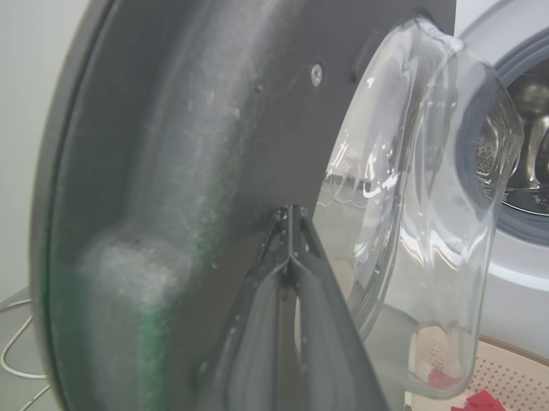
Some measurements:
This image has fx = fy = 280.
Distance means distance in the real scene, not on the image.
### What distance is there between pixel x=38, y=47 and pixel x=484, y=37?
Approximately 846 millimeters.

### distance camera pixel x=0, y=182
The depth is 670 millimeters.

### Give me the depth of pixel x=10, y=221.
Its depth is about 721 millimeters.

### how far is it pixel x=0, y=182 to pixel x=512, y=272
Looks like 1095 millimeters.

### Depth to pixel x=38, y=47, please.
Depth: 610 millimeters.

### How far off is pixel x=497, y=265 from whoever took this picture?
Depth: 484 millimeters.

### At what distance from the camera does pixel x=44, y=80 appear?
645 millimeters, roughly.

